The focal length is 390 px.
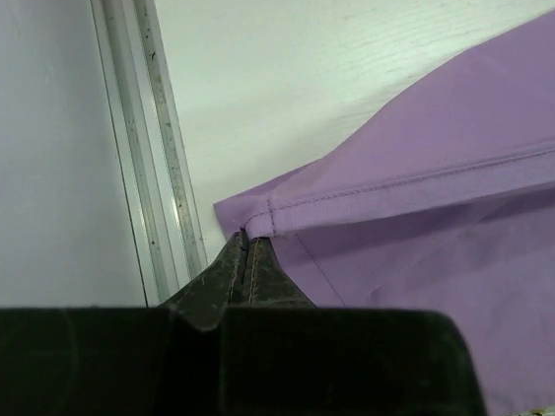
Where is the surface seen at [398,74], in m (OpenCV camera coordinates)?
(0.078, -0.086, 0.249)

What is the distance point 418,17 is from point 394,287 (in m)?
0.175

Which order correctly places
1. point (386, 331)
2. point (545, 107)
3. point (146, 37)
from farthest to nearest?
point (146, 37) > point (545, 107) > point (386, 331)

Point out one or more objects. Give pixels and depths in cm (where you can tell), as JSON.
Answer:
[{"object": "stitched hem", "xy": [402, 181]}, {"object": "aluminium rail", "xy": [157, 129], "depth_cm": 27.3}]

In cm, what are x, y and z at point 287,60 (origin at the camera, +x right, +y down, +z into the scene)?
(0.7, -9.9, 25.8)

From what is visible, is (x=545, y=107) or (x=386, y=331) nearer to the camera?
(x=386, y=331)

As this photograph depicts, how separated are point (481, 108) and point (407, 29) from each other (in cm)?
7.0

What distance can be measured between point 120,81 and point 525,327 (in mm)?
328

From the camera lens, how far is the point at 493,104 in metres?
0.236

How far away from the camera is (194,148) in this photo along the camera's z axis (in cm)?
26.3

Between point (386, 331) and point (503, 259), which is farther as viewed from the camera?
point (503, 259)

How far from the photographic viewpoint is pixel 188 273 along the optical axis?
10.54 inches

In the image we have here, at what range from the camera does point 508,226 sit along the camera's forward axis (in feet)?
0.787

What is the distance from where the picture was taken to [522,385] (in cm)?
24.1

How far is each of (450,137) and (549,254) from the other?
0.093 meters

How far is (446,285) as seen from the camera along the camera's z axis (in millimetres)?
242

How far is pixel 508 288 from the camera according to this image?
23.8cm

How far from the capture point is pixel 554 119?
0.228 meters
